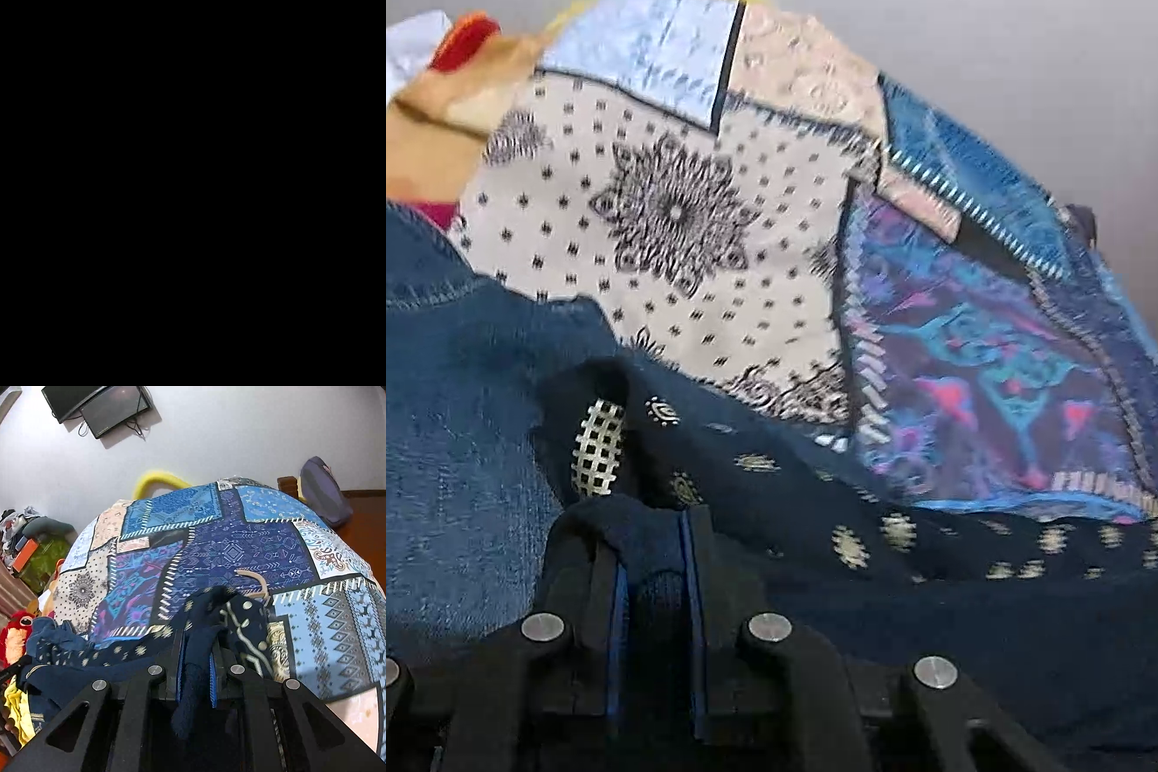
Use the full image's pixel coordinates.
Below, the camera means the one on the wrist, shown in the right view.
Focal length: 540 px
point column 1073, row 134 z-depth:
119.3cm
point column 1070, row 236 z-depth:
52.3cm
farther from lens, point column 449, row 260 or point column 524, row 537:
point column 449, row 260
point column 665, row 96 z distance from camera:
32.0cm
